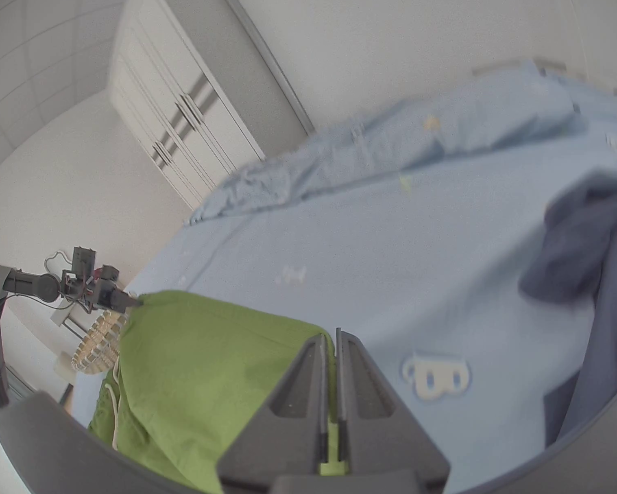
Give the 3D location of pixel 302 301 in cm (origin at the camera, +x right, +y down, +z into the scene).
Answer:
(-0.7, 6.7, 25.6)

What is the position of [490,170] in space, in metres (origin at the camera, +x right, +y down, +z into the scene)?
(0.254, -0.103, 0.218)

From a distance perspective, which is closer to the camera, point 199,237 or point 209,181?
point 199,237

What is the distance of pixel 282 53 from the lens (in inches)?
43.18

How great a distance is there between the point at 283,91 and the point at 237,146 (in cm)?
55.7

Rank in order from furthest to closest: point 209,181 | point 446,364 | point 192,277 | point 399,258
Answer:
1. point 209,181
2. point 192,277
3. point 399,258
4. point 446,364

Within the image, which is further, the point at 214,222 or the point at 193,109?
the point at 193,109

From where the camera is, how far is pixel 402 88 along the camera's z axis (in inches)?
37.91

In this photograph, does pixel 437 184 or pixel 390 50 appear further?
pixel 390 50

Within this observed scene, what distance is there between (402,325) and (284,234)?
0.935ft

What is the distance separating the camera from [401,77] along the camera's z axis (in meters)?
0.917

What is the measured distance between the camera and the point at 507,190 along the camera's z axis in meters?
0.183

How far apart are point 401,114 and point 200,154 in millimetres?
1577

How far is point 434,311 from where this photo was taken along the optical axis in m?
0.160

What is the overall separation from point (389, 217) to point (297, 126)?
1.428 m

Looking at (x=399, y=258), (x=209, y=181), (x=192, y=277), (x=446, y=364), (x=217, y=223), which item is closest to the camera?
(x=446, y=364)

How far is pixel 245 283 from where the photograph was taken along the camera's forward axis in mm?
357

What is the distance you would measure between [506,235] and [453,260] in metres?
0.062

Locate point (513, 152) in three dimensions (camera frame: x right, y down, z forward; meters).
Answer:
(0.306, -0.136, 0.209)

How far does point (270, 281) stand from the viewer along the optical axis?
0.321 metres

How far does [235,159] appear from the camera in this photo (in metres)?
1.356

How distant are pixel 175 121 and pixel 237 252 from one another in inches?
60.74

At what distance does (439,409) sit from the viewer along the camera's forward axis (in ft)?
0.358
